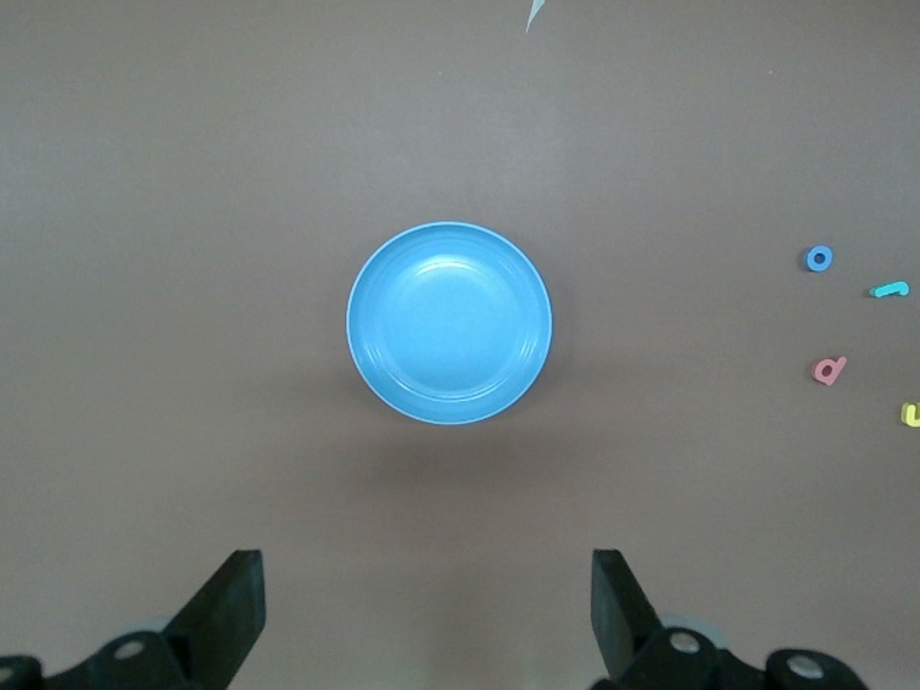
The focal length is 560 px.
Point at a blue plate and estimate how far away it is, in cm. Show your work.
Position in the image: (449, 322)
Endpoints: (376, 251), (522, 396)
Span in pixels = sqrt((522 - 376)^2 + (396 - 251)^2) = 206 px
True span: about 19.9 cm
Depth = focal length * true span / span in pixels = 560 * 19.9 / 206 = 54.1 cm
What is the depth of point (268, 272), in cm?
55.0
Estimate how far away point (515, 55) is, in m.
0.515
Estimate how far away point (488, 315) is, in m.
0.550
